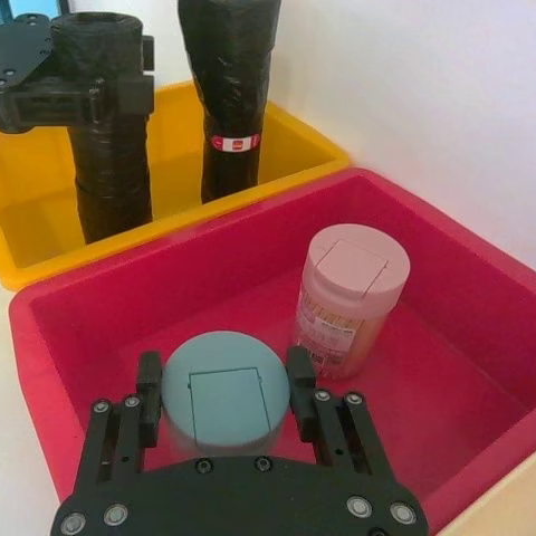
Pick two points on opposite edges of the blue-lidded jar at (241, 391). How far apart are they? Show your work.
Physical size ≈ 4.4 cm
Edge pixels: (161, 391), (289, 391)
Size in the image = 289 − 161 = 128 px
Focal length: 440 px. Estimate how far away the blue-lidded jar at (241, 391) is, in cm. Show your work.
Distance = focal length × physical size / size in the image = 440 × 4.4 / 128 = 15.1 cm
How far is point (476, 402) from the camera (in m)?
0.246
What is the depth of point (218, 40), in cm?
25.6
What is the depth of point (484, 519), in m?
0.141
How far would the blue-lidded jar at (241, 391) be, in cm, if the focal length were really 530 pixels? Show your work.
Distance = focal length × physical size / size in the image = 530 × 4.4 / 128 = 18.2 cm
